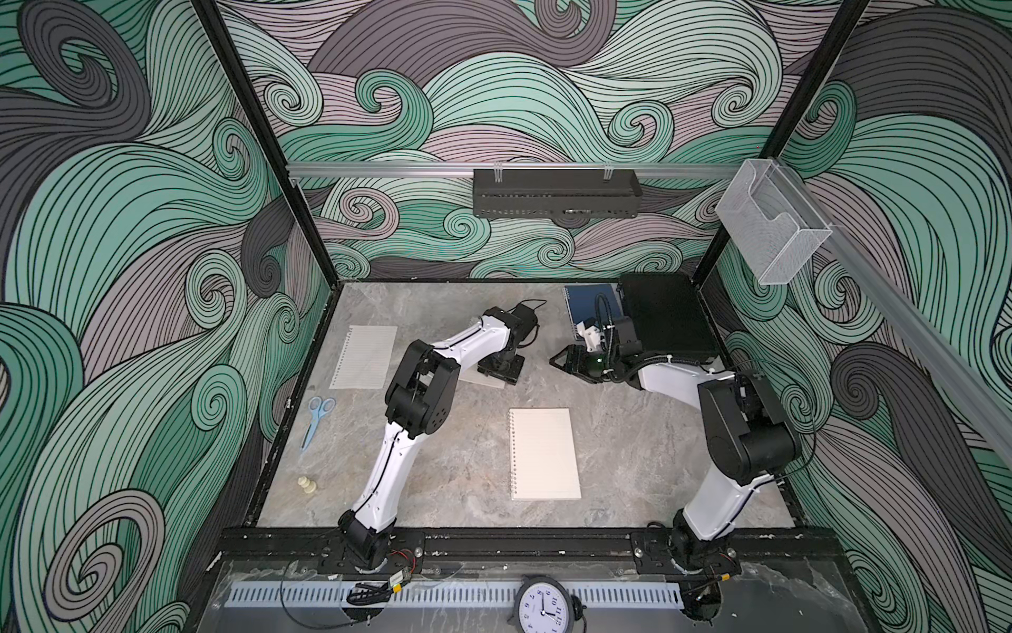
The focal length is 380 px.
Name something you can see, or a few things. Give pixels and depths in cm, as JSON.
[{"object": "round analog clock", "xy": [542, 604], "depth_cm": 67.6}, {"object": "near open spiral notebook", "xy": [543, 466], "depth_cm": 85.1}, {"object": "blue cover notebook", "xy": [590, 301], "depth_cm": 117.9}, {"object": "black hard case", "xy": [700, 337], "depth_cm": 56.8}, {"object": "black base mounting rail", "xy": [276, 544], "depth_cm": 76.2}, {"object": "small yellow-green object", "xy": [309, 486], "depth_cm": 80.6}]
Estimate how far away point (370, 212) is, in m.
1.10
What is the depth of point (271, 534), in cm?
78.2
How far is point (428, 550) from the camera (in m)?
0.76
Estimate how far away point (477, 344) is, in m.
0.67
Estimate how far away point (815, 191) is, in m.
0.82
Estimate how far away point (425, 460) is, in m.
0.87
